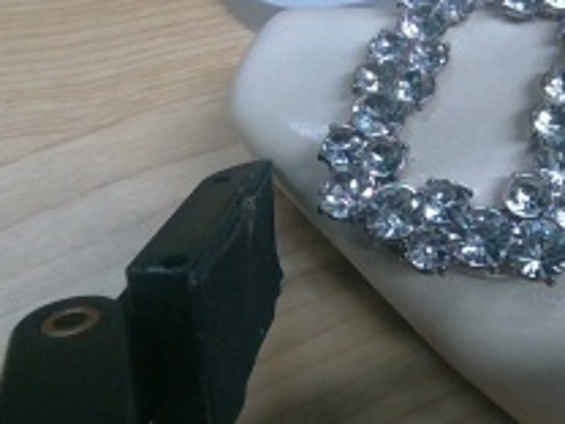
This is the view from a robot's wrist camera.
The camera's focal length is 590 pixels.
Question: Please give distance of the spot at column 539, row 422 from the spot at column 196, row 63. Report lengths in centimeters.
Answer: About 10.4 centimeters

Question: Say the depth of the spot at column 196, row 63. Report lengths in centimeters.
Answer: About 14.0 centimeters

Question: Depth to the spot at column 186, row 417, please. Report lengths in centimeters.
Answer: About 7.3 centimeters

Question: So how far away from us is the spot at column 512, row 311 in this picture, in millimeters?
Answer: About 84 millimeters

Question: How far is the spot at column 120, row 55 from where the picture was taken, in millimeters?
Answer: About 141 millimeters

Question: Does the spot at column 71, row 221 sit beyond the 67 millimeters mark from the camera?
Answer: Yes

